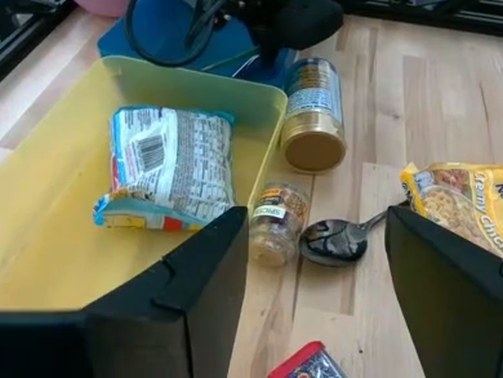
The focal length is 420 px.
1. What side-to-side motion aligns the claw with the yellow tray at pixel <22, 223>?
Left by 0.220 m.
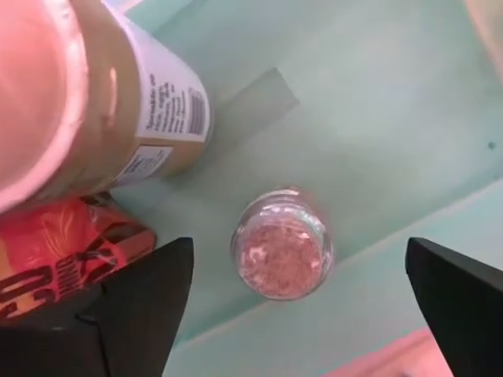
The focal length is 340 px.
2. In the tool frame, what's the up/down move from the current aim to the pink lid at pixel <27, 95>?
Up by 0.051 m.
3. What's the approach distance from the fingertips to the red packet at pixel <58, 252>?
~0.010 m.
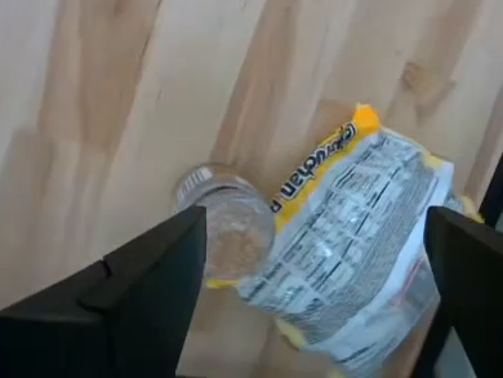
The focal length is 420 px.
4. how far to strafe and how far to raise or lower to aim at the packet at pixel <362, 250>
Right by 0.029 m and down by 0.061 m.
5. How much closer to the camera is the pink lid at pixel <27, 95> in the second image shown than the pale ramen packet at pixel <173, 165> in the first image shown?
0.257 m.
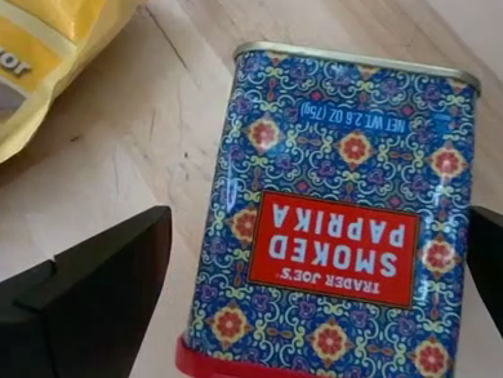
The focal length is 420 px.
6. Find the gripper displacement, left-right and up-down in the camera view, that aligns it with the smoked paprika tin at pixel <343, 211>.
Right by 0.004 m and up by 0.009 m.
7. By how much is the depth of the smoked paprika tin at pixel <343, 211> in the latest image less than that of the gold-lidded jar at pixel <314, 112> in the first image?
0.275 m.
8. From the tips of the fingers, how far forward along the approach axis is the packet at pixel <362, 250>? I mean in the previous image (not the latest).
~0.080 m.
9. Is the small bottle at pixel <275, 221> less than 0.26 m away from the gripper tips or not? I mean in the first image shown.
Yes.
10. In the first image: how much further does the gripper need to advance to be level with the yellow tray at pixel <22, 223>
~0.196 m.
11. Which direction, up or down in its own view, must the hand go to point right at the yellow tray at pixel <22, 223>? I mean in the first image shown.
Down.
